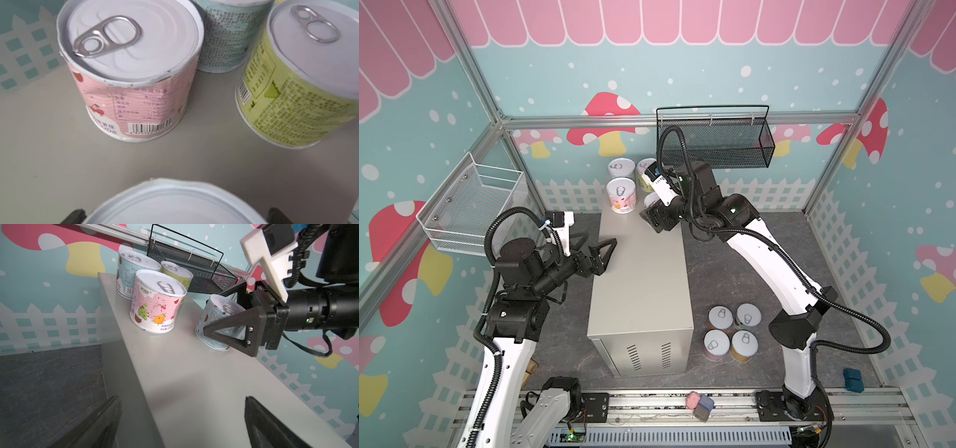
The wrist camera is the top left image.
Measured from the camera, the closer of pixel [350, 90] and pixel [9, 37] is pixel [350, 90].
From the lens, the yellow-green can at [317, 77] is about 11cm away.
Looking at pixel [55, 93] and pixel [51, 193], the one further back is pixel [55, 93].
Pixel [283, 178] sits 14cm from the camera.
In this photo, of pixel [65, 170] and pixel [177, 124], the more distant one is pixel [177, 124].
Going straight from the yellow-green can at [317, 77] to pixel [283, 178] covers 7cm.
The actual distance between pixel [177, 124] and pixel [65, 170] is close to 8cm.
